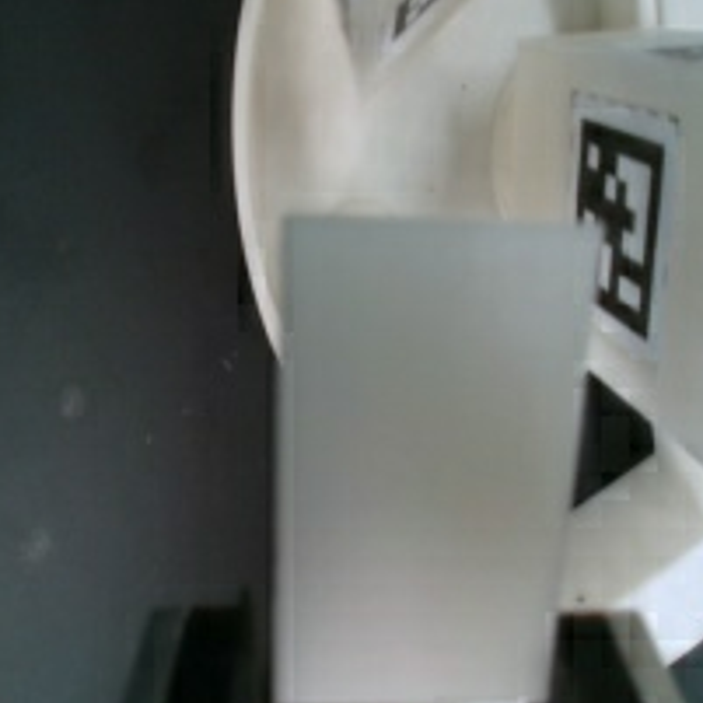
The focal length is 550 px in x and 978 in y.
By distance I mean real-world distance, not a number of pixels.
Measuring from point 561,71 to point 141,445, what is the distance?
130 mm

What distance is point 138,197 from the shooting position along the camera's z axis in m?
0.16

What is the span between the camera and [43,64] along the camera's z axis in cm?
14.7

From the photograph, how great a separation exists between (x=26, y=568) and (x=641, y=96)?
0.599ft

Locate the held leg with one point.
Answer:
(414,424)

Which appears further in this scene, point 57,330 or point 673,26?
point 57,330

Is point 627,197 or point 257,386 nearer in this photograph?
point 627,197

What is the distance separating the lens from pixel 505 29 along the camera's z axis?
154 millimetres

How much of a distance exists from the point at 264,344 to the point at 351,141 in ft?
0.14

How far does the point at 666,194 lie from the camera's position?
9.7 centimetres

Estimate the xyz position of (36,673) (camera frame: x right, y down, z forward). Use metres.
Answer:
(-0.103, 0.059, 0.182)

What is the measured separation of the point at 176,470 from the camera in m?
0.17

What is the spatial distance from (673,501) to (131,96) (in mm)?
174

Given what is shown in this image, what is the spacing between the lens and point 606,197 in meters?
0.11

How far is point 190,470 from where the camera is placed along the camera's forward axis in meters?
0.17

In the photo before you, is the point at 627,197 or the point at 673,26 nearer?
the point at 627,197

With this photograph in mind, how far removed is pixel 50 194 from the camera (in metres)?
0.15

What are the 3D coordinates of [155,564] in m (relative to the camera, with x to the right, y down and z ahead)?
(-0.063, 0.038, 0.178)
